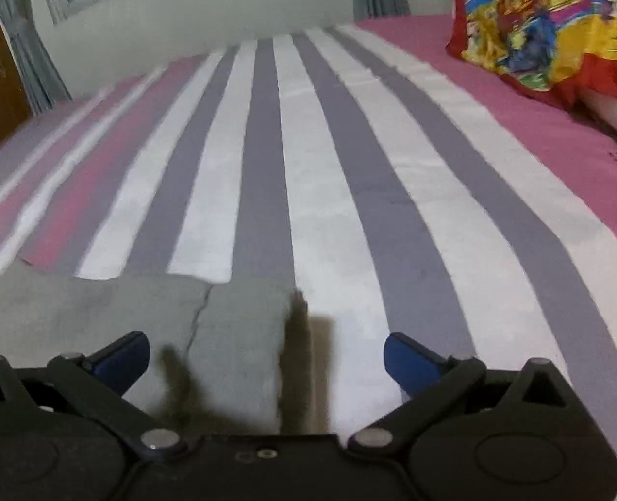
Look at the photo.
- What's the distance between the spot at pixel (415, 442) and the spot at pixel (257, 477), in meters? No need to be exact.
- About 0.03 meters
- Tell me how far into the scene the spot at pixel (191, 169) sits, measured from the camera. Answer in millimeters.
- About 378 millimeters
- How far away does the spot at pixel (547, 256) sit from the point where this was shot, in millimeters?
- About 222 millimeters
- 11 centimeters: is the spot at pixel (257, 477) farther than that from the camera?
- No
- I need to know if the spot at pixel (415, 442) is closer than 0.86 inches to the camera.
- No
